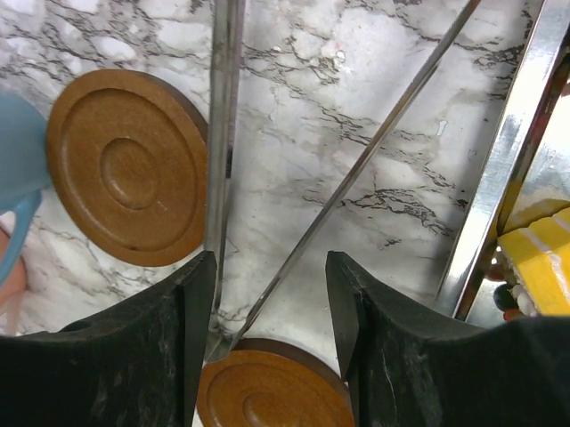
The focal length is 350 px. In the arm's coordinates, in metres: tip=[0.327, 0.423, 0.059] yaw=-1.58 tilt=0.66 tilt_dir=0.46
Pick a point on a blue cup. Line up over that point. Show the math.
Blue cup: at (24, 173)
Where the gripper would land: (295, 230)
Error right in the picture ~ -0.145 m
Error up in the picture ~ 0.027 m
Picture right, in the arm's axes = (cos(yaw), sin(yaw)) = (cos(-1.58), sin(-1.58)) = (-0.009, -1.000)
Picture up, in the arm's axes = (-sin(yaw), cos(yaw)) = (1.000, -0.009)
Move = error right * picture right + error up * picture up = -0.145 * (-0.009, -1.000) + 0.027 * (1.000, -0.009) = (0.028, 0.145) m
New position = tip + move = (0.327, 0.423) + (0.028, 0.145) = (0.355, 0.568) m
Length of the move = sqrt(0.028**2 + 0.145**2) = 0.148 m
Already lined up (within 0.02 m)? 0.148 >= 0.02, so no
